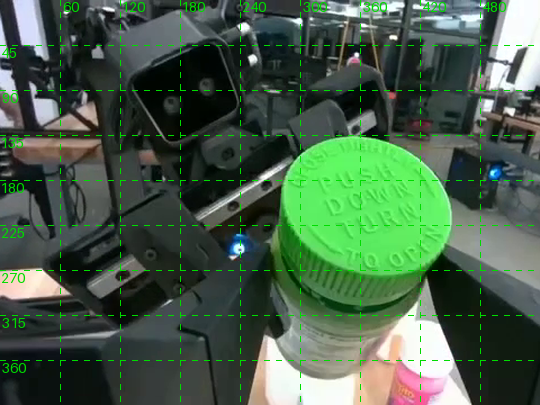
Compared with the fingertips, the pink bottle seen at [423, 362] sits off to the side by 0.06 m to the right.
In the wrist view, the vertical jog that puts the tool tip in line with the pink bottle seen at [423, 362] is 0.14 m down.
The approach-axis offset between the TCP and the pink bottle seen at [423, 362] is 0.10 m.
